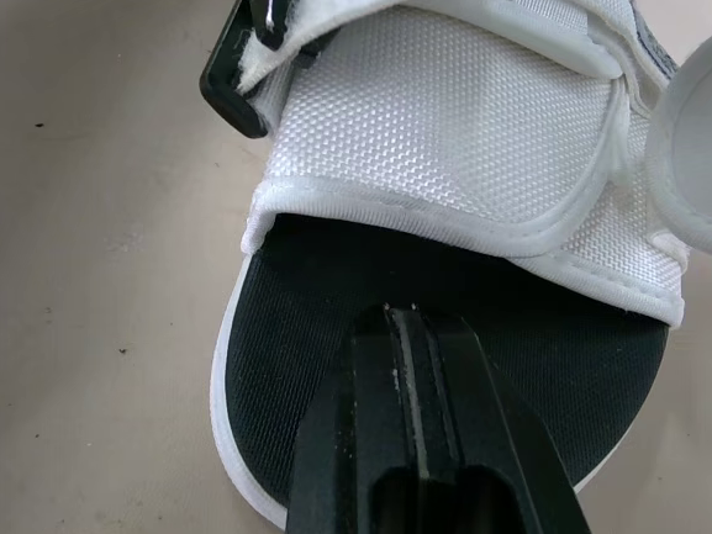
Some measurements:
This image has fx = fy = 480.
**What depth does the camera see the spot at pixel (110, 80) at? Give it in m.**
0.139 metres.

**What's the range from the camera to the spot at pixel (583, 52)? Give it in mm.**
104 millimetres.

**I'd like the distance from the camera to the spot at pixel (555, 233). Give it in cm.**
9.2 centimetres.

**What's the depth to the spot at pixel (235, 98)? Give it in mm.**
79 millimetres.

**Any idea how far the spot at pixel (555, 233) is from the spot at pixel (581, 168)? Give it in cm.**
1.9 centimetres.

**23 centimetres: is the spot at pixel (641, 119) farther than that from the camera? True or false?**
False.

